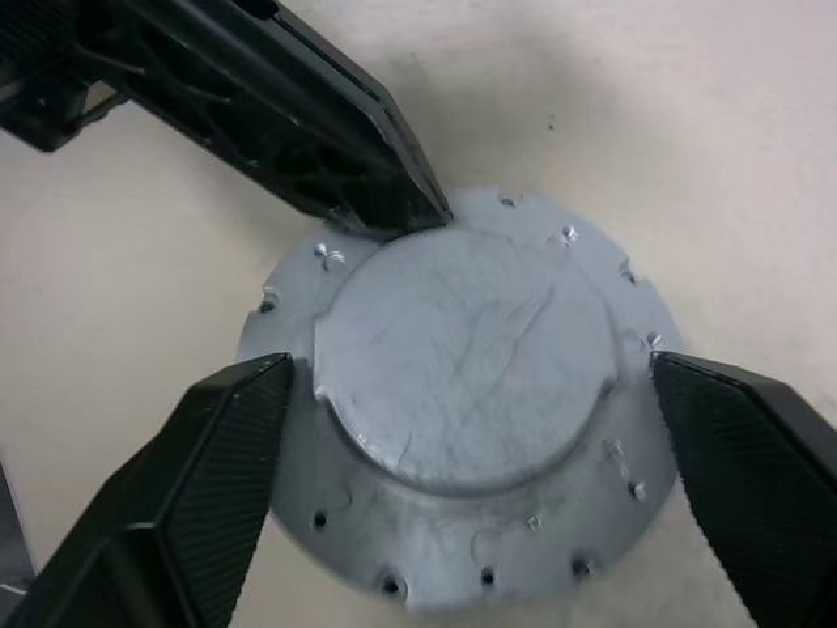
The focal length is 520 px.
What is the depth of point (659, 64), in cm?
19.0
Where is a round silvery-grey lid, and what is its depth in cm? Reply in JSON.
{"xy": [475, 457], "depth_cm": 8.8}
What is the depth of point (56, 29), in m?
0.085
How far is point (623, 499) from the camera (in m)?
0.089
